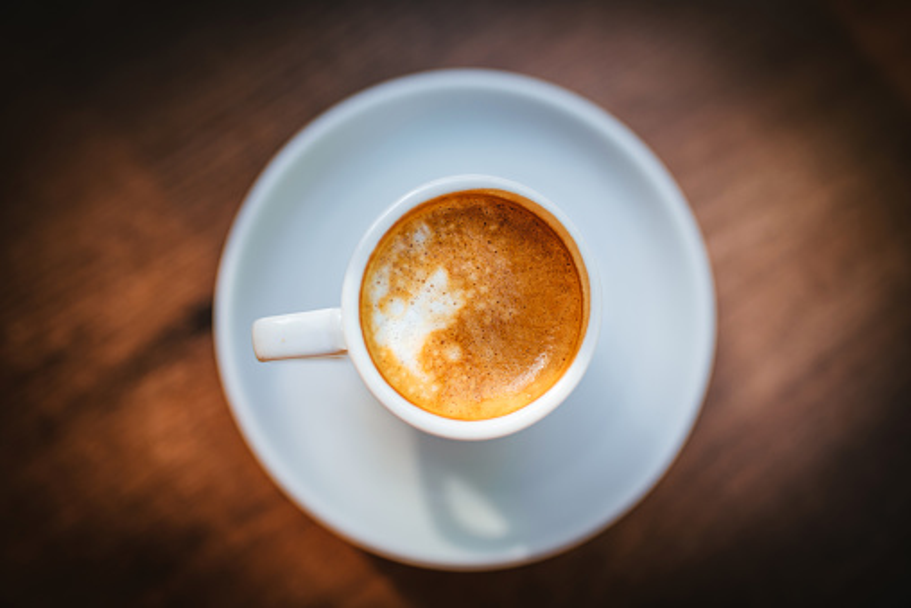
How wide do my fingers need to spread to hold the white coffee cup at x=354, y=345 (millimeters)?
56
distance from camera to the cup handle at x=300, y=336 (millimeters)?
171
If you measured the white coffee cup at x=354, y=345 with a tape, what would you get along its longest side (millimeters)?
81
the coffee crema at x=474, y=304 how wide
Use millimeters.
59
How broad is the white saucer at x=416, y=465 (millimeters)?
135
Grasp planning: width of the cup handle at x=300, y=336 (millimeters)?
10
